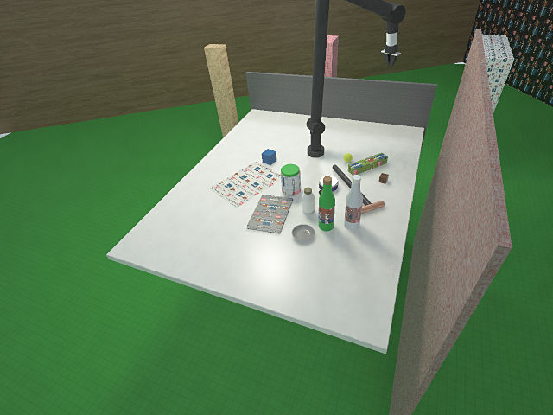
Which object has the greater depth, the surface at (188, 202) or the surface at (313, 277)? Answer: The surface at (188, 202).
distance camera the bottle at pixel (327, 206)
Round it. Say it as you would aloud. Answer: One hundred sixteen centimetres.
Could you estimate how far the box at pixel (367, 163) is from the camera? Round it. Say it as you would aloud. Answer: One hundred forty-nine centimetres.
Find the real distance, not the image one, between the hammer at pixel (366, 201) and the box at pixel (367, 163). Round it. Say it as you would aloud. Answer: Twenty-five centimetres.
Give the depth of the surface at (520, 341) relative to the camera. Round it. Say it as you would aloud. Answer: One hundred seventy-four centimetres.
